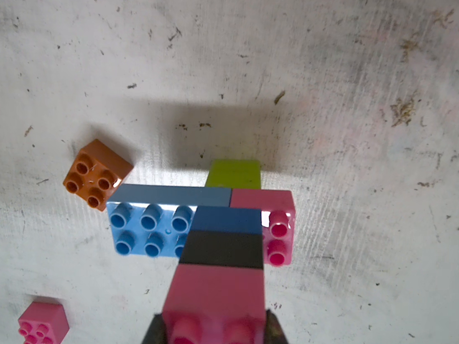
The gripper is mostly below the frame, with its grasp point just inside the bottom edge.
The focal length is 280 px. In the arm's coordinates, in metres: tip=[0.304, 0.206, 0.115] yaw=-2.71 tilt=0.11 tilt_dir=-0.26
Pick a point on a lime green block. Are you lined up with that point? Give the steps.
Lime green block: pixel (234, 173)
Spot straight below the gripper: (217, 332)
Error right in the picture ~ 0.003 m
Error up in the picture ~ 0.016 m
Picture right, in the arm's axes = (cos(yaw), sin(yaw)) = (cos(-2.71), sin(-2.71)) = (-0.908, -0.418)
Picture up, in the arm's axes = (-sin(yaw), cos(yaw)) = (0.418, -0.908)
Move = error right * picture right + error up * picture up = 0.003 * (-0.908, -0.418) + 0.016 * (0.418, -0.908) = (0.004, -0.016) m
Target = tip + move = (0.304, 0.206) + (0.004, -0.016) = (0.308, 0.190) m
Length of the move = sqrt(0.004**2 + (-0.016)**2) = 0.016 m
Lined up (within 0.02 m)? 0.016 < 0.02, so yes
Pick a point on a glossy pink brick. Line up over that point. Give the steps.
Glossy pink brick: pixel (213, 288)
Spot straight below the gripper: (217, 332)
Error right in the picture ~ -0.002 m
Error up in the picture ~ 0.015 m
Picture right, in the arm's axes = (cos(yaw), sin(yaw)) = (cos(-2.71), sin(-2.71)) = (-0.908, -0.418)
Picture up, in the arm's axes = (-sin(yaw), cos(yaw)) = (0.418, -0.908)
Move = error right * picture right + error up * picture up = -0.002 * (-0.908, -0.418) + 0.015 * (0.418, -0.908) = (0.008, -0.013) m
Target = tip + move = (0.304, 0.206) + (0.008, -0.013) = (0.312, 0.193) m
Length of the move = sqrt(0.008**2 + (-0.013)**2) = 0.015 m
Lined up before moving (within 0.02 m)? 0.015 < 0.02, so yes
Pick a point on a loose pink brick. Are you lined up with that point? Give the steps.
Loose pink brick: pixel (43, 325)
Spot straight below the gripper: (217, 332)
Error right in the picture ~ -0.159 m
Error up in the picture ~ -0.126 m (measured parallel to the ground, though from here the point appears above the landing spot)
Picture right, in the arm's axes = (cos(yaw), sin(yaw)) = (cos(-2.71), sin(-2.71)) = (-0.908, -0.418)
Picture up, in the arm's axes = (-sin(yaw), cos(yaw)) = (0.418, -0.908)
Move = error right * picture right + error up * picture up = -0.159 * (-0.908, -0.418) + (-0.126) * (0.418, -0.908) = (0.092, 0.181) m
Target = tip + move = (0.304, 0.206) + (0.092, 0.181) = (0.396, 0.387) m
Length of the move = sqrt(0.092**2 + 0.181**2) = 0.203 m
Lined up (within 0.02 m)? 0.203 >= 0.02, so no
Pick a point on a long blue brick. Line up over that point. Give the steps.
Long blue brick: pixel (150, 228)
Spot straight below the gripper: (217, 332)
Error right in the picture ~ -0.039 m
Error up in the picture ~ 0.004 m
Picture right, in the arm's axes = (cos(yaw), sin(yaw)) = (cos(-2.71), sin(-2.71)) = (-0.908, -0.418)
Picture up, in the arm's axes = (-sin(yaw), cos(yaw)) = (0.418, -0.908)
Move = error right * picture right + error up * picture up = -0.039 * (-0.908, -0.418) + 0.004 * (0.418, -0.908) = (0.037, 0.013) m
Target = tip + move = (0.304, 0.206) + (0.037, 0.013) = (0.341, 0.219) m
Length of the move = sqrt(0.037**2 + 0.013**2) = 0.039 m
Lined up before moving (within 0.02 m)? 0.039 >= 0.02, so no
